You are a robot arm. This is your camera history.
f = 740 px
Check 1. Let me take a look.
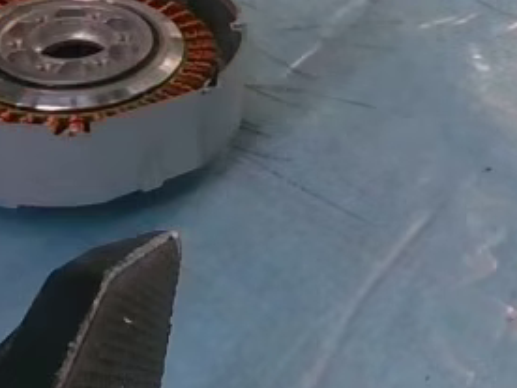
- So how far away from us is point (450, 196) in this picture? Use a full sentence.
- The distance between the lens and point (450, 196) is 20.9 cm.
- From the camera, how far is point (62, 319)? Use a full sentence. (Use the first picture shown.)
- The picture puts point (62, 319) at a depth of 7.6 cm.
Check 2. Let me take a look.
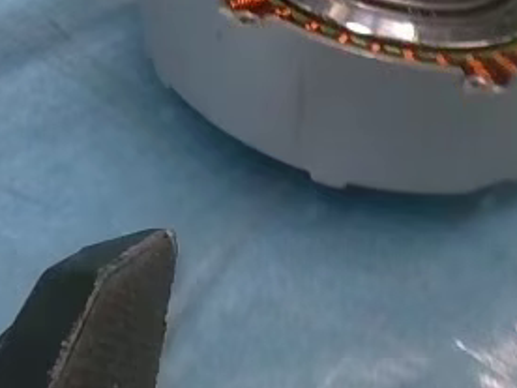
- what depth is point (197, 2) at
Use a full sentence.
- The z-distance from the camera to point (197, 2) is 11.0 cm.
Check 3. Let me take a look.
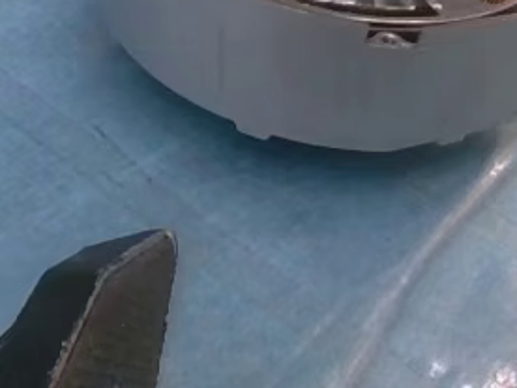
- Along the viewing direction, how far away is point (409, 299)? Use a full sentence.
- The z-distance from the camera to point (409, 299) is 11.4 cm.
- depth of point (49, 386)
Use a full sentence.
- From the viewpoint of this photo, point (49, 386) is 6.5 cm away.
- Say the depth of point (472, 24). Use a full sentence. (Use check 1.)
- Measured from the camera, point (472, 24) is 28.2 cm away.
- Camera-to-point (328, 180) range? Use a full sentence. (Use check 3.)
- The distance from the camera to point (328, 180) is 13.1 cm.
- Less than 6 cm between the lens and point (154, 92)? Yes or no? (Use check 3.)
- no
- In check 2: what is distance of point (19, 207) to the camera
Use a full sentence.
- Point (19, 207) appears at a camera distance of 11.8 cm.
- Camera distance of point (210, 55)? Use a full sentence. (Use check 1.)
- The distance between the lens and point (210, 55) is 20.7 cm.
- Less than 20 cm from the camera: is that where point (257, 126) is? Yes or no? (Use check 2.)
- yes
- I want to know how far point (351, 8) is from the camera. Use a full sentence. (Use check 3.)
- Along the camera's viewing axis, point (351, 8) is 11.3 cm out.
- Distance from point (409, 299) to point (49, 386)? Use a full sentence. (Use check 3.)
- From point (49, 386) to point (409, 299) it is 6.4 cm.
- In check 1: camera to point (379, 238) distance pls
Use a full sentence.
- Point (379, 238) sits 19.5 cm from the camera.
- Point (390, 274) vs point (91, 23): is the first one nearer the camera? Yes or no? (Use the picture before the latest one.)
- yes
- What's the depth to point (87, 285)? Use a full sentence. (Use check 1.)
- The z-distance from the camera to point (87, 285) is 8.0 cm.
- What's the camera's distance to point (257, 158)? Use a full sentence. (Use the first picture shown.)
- The depth at point (257, 158) is 21.8 cm.
